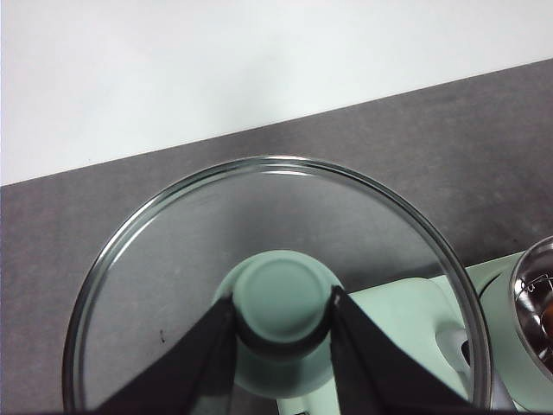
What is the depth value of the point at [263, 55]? It's 512 millimeters away.
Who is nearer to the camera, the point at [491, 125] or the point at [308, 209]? The point at [308, 209], by the look of it.
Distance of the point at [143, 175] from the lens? That's 581 millimeters.
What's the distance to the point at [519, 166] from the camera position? Estimated at 565 millimeters.
